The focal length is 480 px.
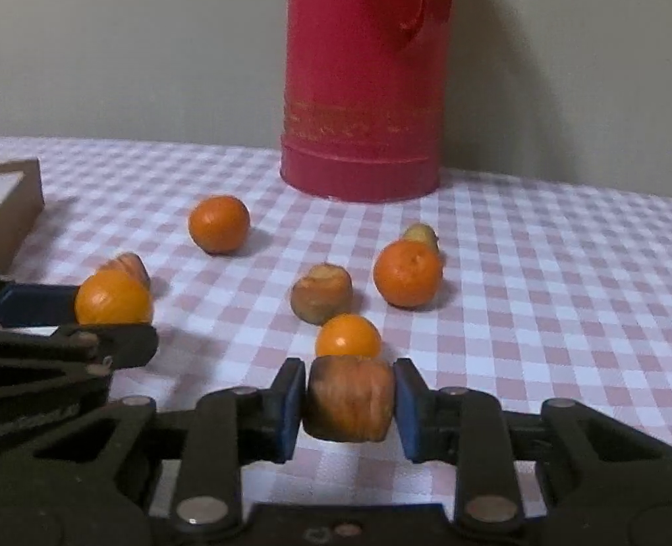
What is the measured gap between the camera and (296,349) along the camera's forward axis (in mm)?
244

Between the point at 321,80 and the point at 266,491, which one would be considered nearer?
the point at 266,491

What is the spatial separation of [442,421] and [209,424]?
0.047 meters

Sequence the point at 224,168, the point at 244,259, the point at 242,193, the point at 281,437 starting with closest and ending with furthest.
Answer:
1. the point at 281,437
2. the point at 244,259
3. the point at 242,193
4. the point at 224,168

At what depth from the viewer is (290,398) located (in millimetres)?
115

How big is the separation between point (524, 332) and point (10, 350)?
0.245 m

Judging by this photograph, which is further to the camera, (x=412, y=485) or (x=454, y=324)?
(x=454, y=324)

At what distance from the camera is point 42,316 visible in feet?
0.590

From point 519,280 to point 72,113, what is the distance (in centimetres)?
60.3

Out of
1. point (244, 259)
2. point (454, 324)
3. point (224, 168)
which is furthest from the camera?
point (224, 168)

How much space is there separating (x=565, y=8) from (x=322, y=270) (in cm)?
39.6

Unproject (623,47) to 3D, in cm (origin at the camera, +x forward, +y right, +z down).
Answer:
(42.1, 30.8, -24.0)

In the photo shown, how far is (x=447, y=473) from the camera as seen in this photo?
7.08 inches

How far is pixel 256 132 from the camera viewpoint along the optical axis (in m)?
0.556

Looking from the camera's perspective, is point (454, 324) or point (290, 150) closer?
point (454, 324)

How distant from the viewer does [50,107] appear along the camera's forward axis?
1.925 ft

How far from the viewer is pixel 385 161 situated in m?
0.391

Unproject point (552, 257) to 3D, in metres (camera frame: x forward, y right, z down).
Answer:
(0.339, 0.160, -0.011)

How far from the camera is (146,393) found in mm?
210

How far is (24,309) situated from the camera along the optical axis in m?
0.171

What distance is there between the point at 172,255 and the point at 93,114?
1.292 feet

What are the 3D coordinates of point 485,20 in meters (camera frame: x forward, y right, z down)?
(0.443, 0.153, -0.260)

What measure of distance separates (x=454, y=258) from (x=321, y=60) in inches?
7.30
